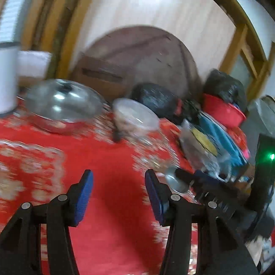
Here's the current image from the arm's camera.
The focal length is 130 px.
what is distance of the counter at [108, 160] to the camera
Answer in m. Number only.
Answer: 0.359
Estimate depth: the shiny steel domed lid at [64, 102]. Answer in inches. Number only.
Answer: 16.1
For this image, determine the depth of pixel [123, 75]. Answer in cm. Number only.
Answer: 86.7
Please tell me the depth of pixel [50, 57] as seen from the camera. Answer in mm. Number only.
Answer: 618
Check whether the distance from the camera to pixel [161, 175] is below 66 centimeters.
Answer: Yep.
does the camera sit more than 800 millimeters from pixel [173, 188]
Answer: Nope.
